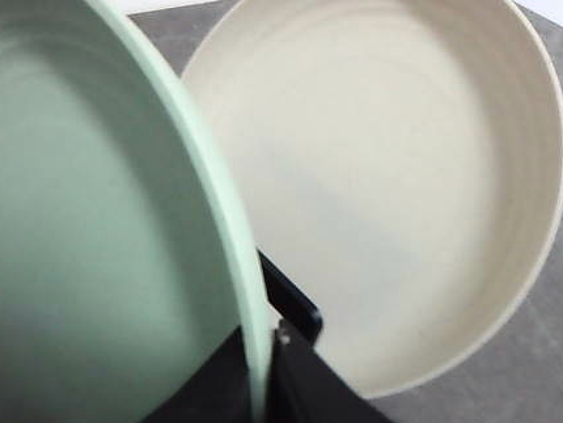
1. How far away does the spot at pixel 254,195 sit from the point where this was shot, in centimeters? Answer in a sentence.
By my estimate, the spot at pixel 254,195 is 32.2 centimetres from the camera.
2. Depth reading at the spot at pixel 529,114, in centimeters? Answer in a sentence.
The spot at pixel 529,114 appears at a camera distance of 24.6 centimetres.
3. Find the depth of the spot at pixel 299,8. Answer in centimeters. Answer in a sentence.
The distance from the camera to the spot at pixel 299,8 is 31.7 centimetres.
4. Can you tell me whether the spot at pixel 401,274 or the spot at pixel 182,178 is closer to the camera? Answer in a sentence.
Depth-wise, of the spot at pixel 401,274 and the spot at pixel 182,178, the nearer is the spot at pixel 182,178.
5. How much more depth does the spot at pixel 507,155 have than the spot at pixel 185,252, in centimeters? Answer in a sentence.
Along the optical axis, the spot at pixel 507,155 lies beyond the spot at pixel 185,252 by 10.8 centimetres.
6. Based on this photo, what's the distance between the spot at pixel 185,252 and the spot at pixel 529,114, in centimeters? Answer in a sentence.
The spot at pixel 185,252 and the spot at pixel 529,114 sit about 16.6 centimetres from each other.
